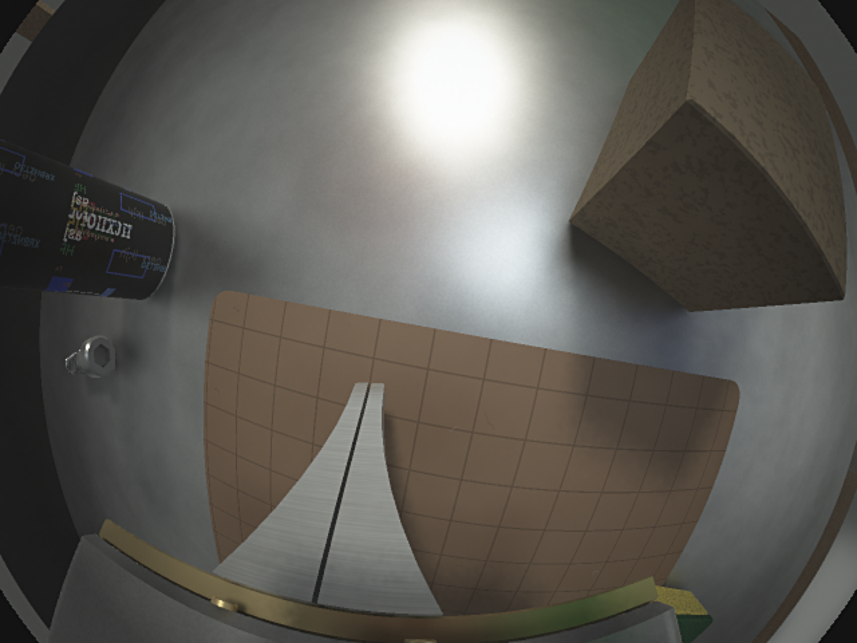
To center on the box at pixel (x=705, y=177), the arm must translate right.
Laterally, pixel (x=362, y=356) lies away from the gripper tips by 0.2 inches to the left.
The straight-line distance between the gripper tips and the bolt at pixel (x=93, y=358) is 6.9 inches.
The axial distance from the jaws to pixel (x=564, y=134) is 2.3 inches.
